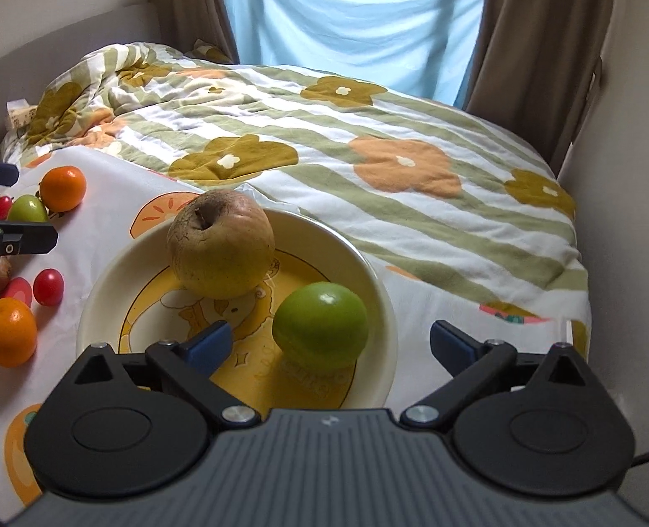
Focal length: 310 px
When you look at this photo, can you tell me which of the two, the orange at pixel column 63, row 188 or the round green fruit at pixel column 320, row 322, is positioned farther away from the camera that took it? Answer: That's the orange.
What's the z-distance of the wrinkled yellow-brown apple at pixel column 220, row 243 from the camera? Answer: It's roughly 172 mm from the lens.
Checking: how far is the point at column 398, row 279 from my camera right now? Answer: Roughly 250 mm from the viewpoint.
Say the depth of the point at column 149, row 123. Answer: Maybe 825 mm.
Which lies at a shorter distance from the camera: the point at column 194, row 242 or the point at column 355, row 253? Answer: The point at column 194, row 242 is in front.
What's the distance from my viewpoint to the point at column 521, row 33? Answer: Close to 745 mm.
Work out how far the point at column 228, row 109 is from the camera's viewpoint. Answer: Roughly 877 mm from the viewpoint.
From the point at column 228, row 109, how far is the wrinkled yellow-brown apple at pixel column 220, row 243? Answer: roughly 886 mm
